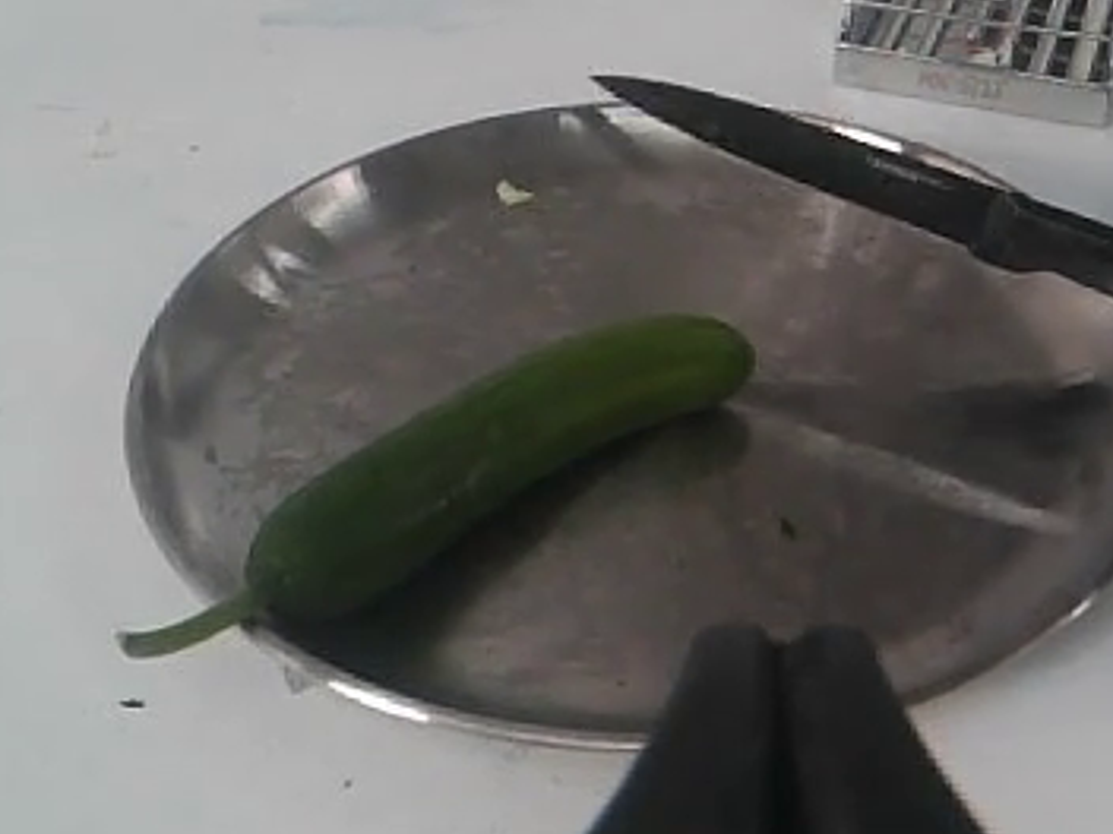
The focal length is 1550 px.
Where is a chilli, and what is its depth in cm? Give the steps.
Location: (494, 456)
Endpoints: (138, 659), (718, 323)
Apparent size = √((718 − 138)² + (659 − 323)²) = 670 px
Actual size ≈ 15.5 cm
Distance = focal length × actual size ÷ apparent size = 1550 × 15.5 ÷ 670 = 35.9 cm
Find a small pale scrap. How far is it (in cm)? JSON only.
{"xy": [513, 194], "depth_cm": 45.8}
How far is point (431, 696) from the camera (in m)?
0.312
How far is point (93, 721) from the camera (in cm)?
30.8
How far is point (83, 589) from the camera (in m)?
0.339
